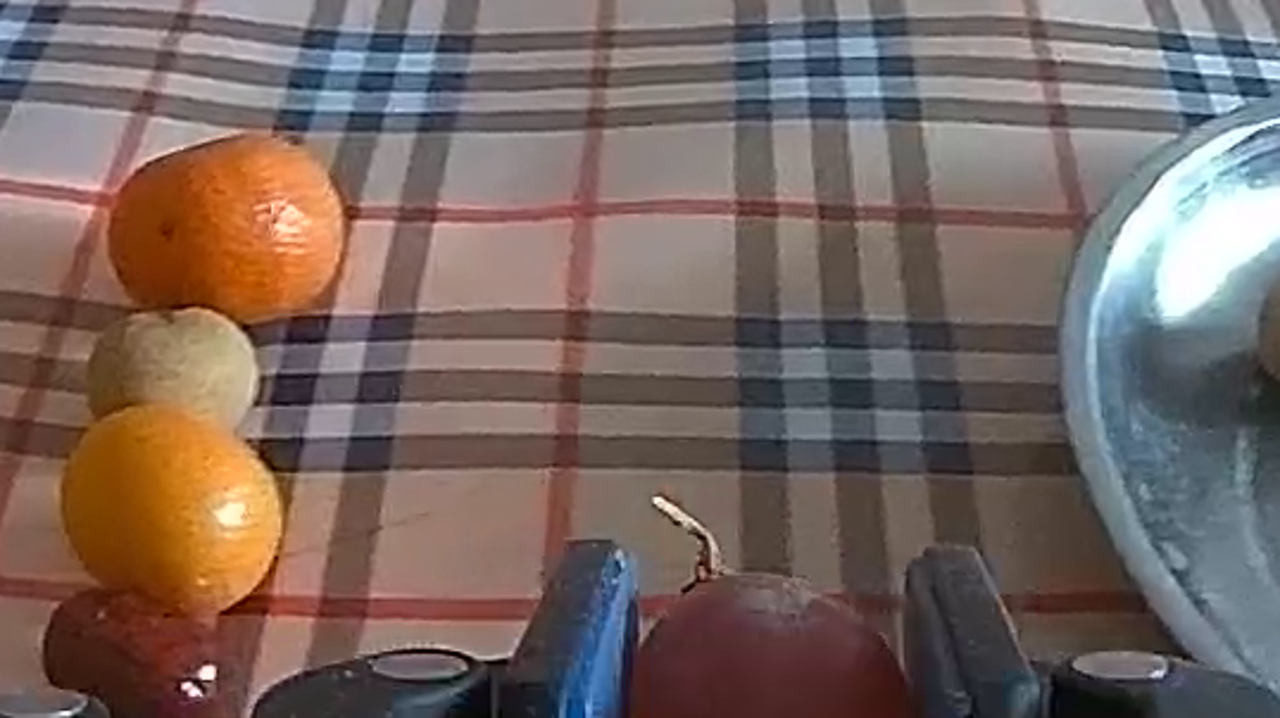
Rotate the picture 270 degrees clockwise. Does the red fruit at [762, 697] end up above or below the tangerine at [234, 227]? Above
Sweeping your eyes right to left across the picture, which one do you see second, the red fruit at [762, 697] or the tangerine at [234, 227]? The tangerine
